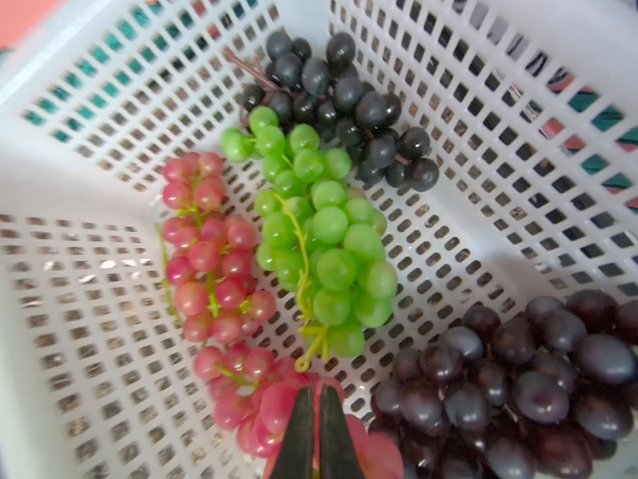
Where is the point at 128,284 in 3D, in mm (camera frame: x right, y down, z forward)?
(-127, 28, 175)

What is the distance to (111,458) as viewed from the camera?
11.7 cm

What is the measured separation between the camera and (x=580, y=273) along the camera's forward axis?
0.459 ft

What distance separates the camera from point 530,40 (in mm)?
111

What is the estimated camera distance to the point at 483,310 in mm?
149

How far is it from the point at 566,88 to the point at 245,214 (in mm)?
188

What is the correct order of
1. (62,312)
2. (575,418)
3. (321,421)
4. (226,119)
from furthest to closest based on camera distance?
1. (226,119)
2. (62,312)
3. (575,418)
4. (321,421)

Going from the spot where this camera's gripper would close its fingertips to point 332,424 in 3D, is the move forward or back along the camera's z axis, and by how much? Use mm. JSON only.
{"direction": "back", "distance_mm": 21}

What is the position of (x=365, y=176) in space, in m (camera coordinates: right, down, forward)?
(0.031, -0.039, 0.182)

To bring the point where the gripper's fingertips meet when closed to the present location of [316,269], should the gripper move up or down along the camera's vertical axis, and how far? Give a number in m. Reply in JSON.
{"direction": "up", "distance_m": 0.038}

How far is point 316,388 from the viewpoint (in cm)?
11.7

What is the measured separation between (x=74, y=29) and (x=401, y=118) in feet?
0.618

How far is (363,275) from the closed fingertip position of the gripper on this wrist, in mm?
55

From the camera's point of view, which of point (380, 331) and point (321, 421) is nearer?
point (321, 421)

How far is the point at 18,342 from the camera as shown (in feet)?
0.388

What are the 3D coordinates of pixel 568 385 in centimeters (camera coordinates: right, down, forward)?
(10.8, 5.9, 11.7)

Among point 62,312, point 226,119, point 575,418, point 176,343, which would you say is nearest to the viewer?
point 575,418

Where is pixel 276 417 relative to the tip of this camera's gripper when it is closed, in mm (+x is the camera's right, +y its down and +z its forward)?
(-16, 13, 10)

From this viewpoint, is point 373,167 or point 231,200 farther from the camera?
point 231,200

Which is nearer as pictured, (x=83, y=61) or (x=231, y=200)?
(x=83, y=61)

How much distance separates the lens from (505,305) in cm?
17.4

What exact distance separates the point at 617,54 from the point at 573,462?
0.455 ft

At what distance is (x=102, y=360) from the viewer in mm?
140

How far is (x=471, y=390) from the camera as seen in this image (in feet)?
0.391

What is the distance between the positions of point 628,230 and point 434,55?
0.114 m

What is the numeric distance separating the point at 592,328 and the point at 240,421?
18.3cm

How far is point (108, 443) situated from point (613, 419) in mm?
217
